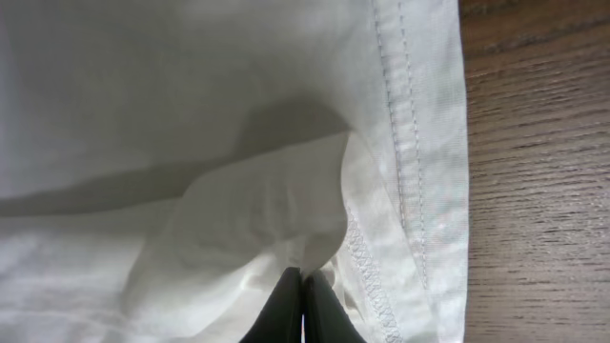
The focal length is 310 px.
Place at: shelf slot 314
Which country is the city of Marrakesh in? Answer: Morocco
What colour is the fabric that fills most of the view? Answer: White
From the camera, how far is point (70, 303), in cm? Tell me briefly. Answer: I'd say 16.4 centimetres.
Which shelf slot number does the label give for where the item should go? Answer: 314
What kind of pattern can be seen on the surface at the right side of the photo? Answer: Wood grain
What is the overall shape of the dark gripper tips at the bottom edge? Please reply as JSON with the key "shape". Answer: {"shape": "narrow and tapered"}
